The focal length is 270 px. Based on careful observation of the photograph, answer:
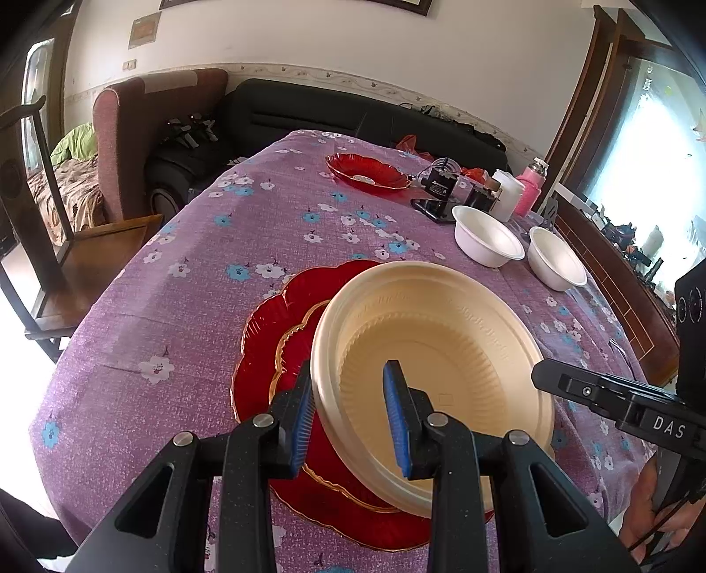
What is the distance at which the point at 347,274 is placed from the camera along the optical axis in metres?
0.215

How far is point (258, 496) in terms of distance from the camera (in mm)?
49

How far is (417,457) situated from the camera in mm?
67

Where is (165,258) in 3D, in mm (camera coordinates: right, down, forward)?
(-179, -37, 214)

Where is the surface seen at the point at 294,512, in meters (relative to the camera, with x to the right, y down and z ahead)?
(-0.025, 0.094, 0.089)

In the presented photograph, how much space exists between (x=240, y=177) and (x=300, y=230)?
151mm

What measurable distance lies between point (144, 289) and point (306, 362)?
0.577 feet

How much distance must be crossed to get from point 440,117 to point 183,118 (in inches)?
59.82

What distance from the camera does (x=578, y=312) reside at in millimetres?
375

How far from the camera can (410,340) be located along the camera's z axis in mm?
175

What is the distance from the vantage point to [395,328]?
0.171 m

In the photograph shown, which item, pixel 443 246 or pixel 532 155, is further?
pixel 532 155

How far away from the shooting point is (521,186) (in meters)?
0.505

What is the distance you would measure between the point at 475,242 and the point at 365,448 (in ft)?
1.085

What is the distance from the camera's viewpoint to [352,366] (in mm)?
149

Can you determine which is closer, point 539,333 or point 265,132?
point 539,333

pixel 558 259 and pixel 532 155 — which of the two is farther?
pixel 532 155

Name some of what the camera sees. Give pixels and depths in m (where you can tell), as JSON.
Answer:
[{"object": "cream plastic bowl", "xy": [446, 352], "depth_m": 0.177}, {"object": "black sofa", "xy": [335, 119], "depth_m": 1.321}, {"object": "wooden chair", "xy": [48, 247]}]
